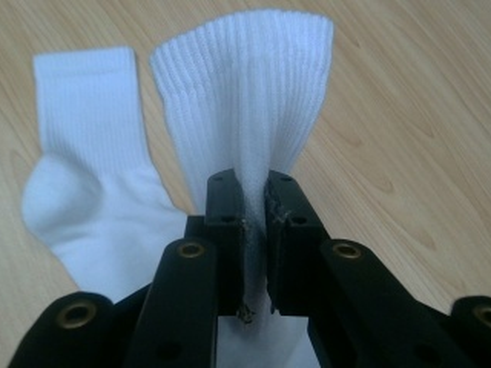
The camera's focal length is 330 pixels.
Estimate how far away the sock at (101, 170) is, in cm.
20.3
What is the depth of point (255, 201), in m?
0.096
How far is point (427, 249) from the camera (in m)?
0.245
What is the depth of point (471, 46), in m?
0.308
